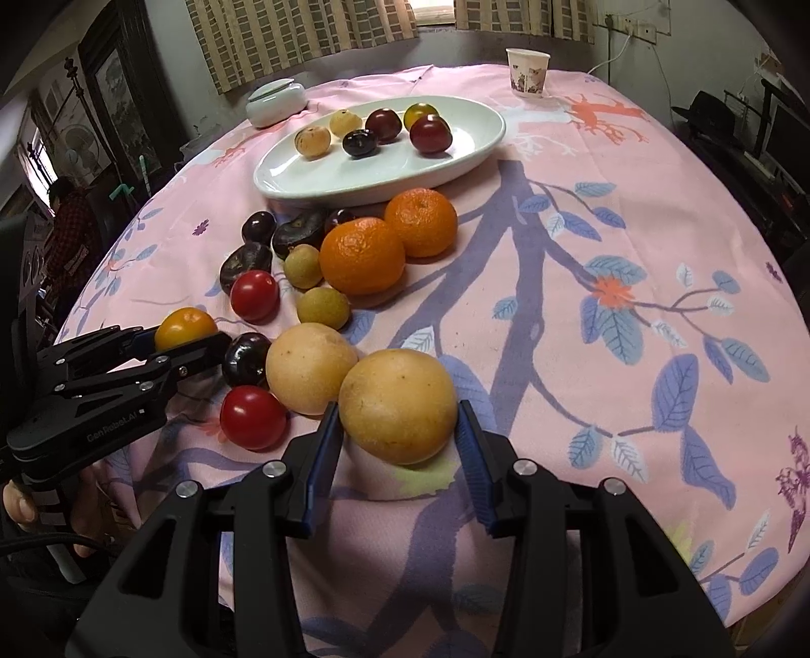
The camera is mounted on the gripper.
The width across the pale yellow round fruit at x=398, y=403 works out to 4.4 cm.
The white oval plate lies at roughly 26.6 cm from the camera.
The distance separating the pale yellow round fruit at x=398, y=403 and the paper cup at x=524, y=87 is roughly 52.6 cm.
